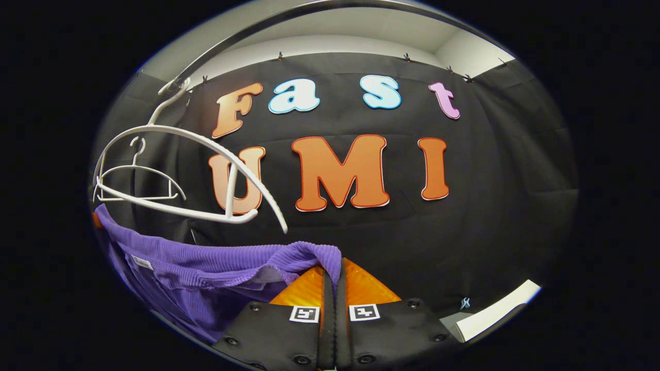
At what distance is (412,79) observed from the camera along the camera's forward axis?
0.650m

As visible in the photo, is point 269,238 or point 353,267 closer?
point 353,267

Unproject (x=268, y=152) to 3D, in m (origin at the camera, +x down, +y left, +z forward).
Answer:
(-0.185, 0.274, 0.670)

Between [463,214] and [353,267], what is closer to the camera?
[353,267]

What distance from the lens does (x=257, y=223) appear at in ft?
2.266

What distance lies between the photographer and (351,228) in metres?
0.663

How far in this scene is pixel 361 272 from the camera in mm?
111

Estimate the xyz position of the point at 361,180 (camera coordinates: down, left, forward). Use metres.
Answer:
(-0.041, -0.121, 0.652)

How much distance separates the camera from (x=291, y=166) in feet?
2.187

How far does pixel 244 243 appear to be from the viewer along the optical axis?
27.62 inches

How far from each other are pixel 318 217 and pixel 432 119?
76.6 centimetres

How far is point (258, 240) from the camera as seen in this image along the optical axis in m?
0.695

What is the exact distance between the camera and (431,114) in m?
0.643

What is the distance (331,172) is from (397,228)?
390 mm

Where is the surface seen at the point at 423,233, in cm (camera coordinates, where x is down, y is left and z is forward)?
(22.7, -42.5, 65.1)

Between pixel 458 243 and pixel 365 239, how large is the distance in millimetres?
541

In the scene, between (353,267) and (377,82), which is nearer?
(353,267)

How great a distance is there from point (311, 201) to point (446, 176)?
0.636 m

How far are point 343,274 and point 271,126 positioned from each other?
0.745 meters

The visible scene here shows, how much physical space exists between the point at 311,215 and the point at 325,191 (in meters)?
0.127

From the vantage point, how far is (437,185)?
2.116 feet
